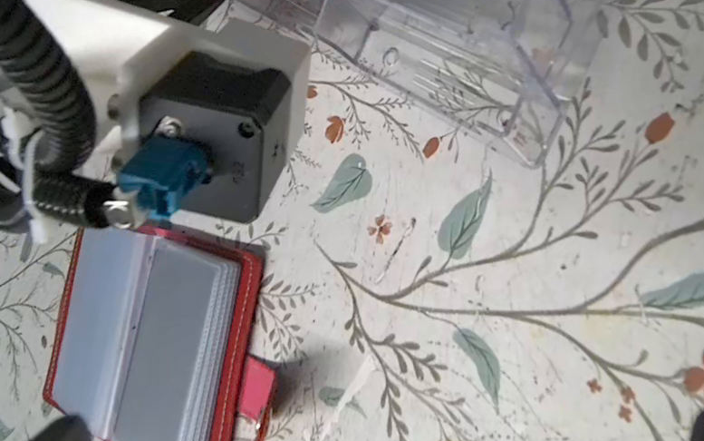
Input: What depth does the camera see the surface at (x=511, y=63) at? Answer in cm.
Output: 21.6
Input: Work out how far the surface at (x=637, y=148) is from the camera's viewpoint. Answer in cm.
Output: 18.8
Input: From where this photo was taken, how far away is the surface at (x=226, y=342)? Answer in cm.
Output: 29.1
Input: The surface at (x=386, y=112) or the surface at (x=635, y=131), which one's closer?
Output: surface at (x=635, y=131)
